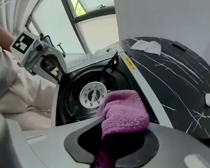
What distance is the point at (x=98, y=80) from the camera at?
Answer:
184 mm.
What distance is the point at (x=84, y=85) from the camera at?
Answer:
188 mm.
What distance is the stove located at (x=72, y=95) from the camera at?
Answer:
174 mm.
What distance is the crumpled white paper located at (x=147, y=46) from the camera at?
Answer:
328 mm.
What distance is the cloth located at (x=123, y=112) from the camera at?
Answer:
73 mm.
